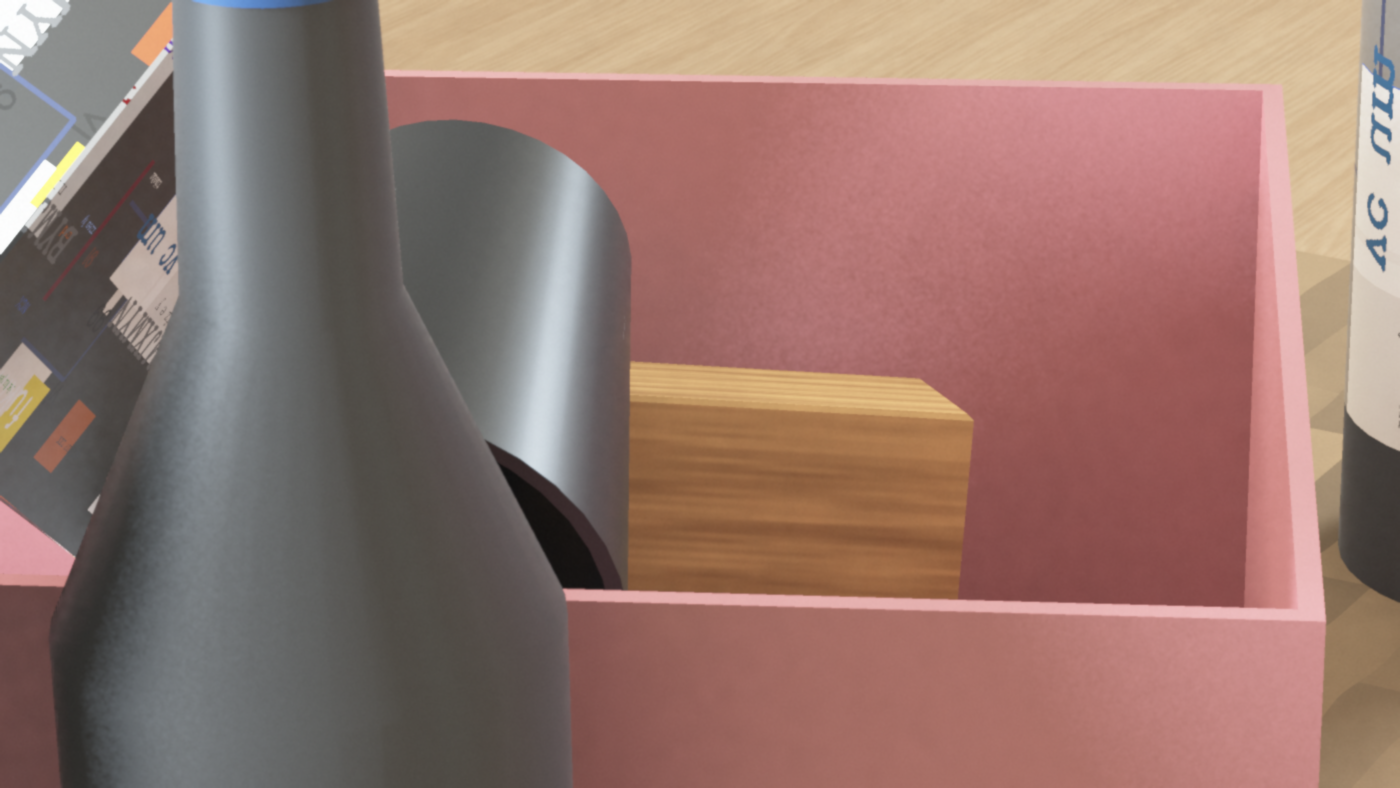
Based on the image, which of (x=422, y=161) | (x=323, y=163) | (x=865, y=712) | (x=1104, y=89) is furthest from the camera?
(x=1104, y=89)

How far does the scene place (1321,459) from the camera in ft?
3.781

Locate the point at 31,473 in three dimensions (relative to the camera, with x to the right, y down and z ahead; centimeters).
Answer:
(-12.8, 1.5, 83.4)

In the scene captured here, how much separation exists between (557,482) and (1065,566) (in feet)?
0.899

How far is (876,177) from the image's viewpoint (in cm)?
92.0

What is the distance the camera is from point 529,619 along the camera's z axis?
0.625 meters

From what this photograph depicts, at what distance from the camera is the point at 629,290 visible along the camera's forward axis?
774 millimetres

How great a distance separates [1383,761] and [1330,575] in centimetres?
10.1

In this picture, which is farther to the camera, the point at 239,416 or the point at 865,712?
the point at 865,712

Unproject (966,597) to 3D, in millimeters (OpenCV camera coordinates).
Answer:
(59, 45, 956)

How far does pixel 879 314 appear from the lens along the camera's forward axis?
0.932 metres

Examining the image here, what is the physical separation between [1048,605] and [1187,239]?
25.6 centimetres

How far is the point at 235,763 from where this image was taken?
23.89 inches

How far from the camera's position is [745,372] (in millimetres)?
841

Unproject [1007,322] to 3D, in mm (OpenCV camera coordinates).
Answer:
(66, -15, 930)

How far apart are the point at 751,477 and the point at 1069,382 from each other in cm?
14.9

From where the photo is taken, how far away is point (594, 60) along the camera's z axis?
4.399 metres

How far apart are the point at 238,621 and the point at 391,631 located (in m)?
0.021

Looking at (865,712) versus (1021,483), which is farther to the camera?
(1021,483)

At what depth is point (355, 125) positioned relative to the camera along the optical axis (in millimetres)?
600

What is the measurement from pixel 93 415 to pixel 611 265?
0.437ft

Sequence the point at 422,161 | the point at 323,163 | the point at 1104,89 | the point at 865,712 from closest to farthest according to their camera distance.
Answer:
1. the point at 323,163
2. the point at 865,712
3. the point at 422,161
4. the point at 1104,89

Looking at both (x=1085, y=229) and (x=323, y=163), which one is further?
(x=1085, y=229)
